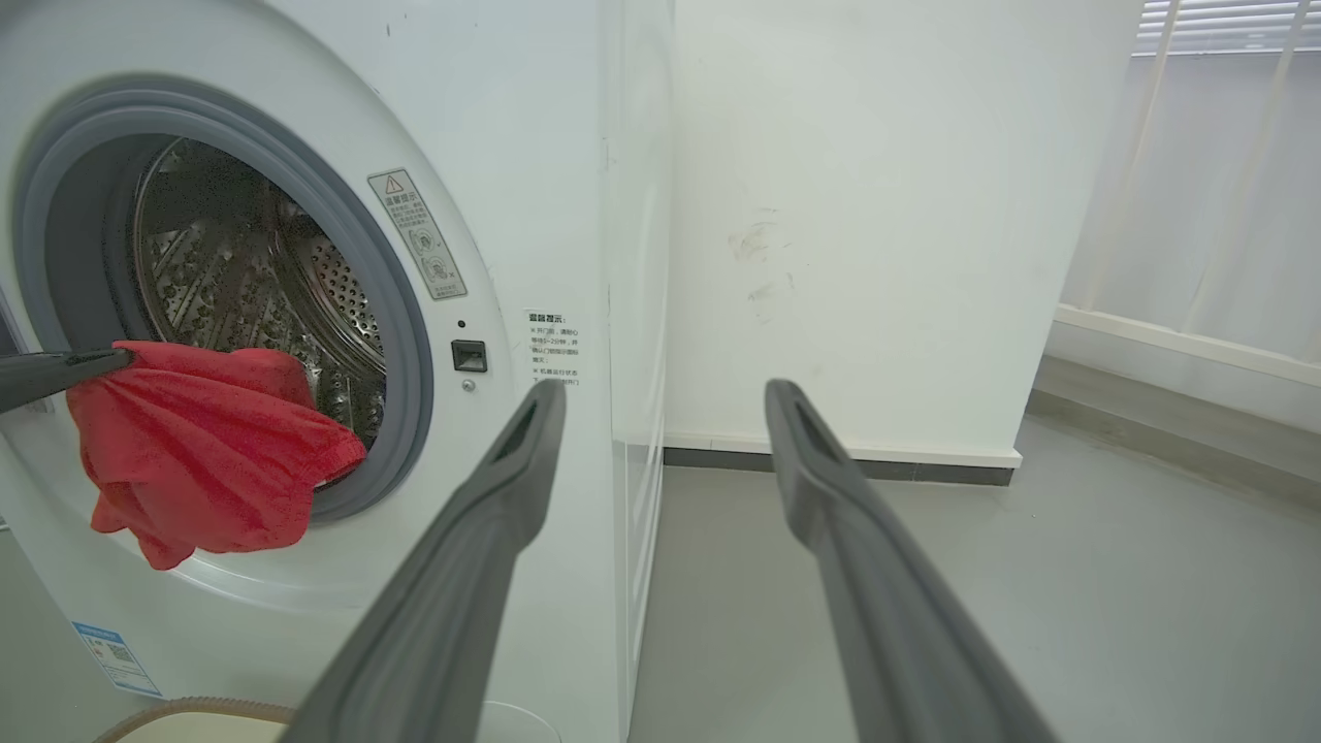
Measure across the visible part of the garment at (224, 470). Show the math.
Actual span ≈ 13.4 cm
Endpoints: (202, 349), (240, 551)
Span in the image = √((240 - 202)² + (551 - 349)²) = 206 px
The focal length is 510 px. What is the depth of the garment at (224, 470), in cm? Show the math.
Distance = focal length · actual span / span in the image = 510 · 13.4 / 206 = 33.2 cm
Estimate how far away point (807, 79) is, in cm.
77.5
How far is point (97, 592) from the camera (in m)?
0.475
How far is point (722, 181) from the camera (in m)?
0.850
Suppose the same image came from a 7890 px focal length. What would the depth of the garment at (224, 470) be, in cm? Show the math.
Distance = focal length · actual span / span in the image = 7890 · 13.4 / 206 = 513.2 cm
